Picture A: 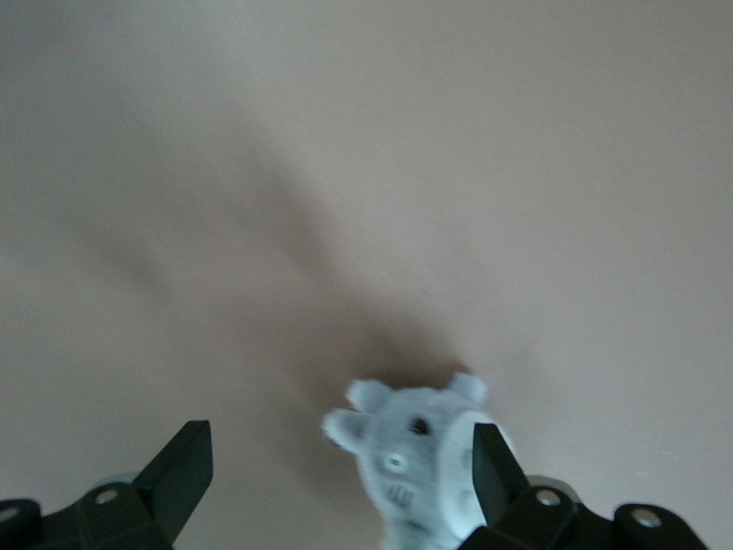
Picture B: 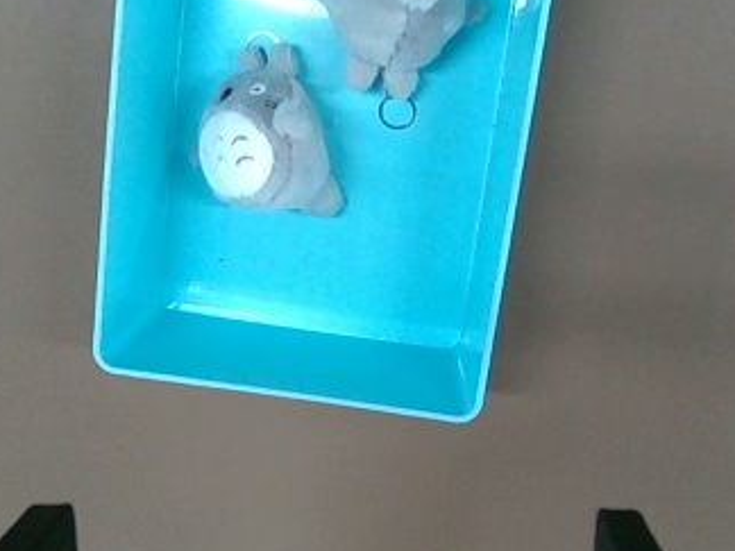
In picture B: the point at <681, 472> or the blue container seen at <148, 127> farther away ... point at <681, 472>
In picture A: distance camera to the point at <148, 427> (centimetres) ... 26
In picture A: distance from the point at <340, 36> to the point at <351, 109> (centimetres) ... 3
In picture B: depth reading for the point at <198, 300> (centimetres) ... 64
